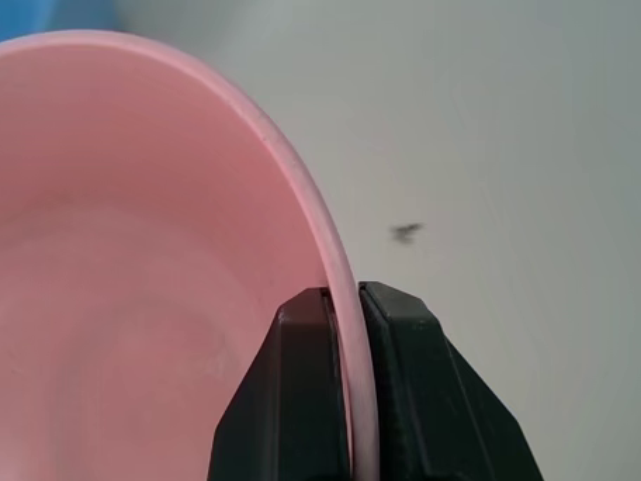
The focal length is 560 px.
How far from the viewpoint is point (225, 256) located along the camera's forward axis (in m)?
0.12

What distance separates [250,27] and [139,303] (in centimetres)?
15.3

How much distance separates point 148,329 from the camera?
126 mm

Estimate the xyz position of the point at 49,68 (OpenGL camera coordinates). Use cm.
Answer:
(-5.0, 3.2, -10.0)

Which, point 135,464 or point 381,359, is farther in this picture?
point 135,464

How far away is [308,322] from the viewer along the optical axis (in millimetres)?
71

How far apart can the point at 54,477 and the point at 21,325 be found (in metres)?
0.04

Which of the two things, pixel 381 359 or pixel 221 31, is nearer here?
pixel 381 359

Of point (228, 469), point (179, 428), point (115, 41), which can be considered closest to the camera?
point (228, 469)

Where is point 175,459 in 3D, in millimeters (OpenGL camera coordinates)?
(-32, -49, -120)

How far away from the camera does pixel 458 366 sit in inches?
2.68

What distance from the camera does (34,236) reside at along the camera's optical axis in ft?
0.43

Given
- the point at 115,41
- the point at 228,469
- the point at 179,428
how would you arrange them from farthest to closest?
the point at 179,428
the point at 115,41
the point at 228,469

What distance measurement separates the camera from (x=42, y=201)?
0.418 feet

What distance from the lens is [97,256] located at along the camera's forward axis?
13.0 centimetres

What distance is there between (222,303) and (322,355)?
0.193 ft

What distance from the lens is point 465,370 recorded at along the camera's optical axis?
0.07 metres

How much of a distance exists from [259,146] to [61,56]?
0.04 metres

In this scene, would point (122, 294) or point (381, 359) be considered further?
point (122, 294)

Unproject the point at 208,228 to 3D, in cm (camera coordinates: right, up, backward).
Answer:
(-2.4, 0.3, -11.8)

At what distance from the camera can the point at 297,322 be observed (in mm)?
71

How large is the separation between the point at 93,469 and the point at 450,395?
97 millimetres

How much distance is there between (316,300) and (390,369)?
14 millimetres
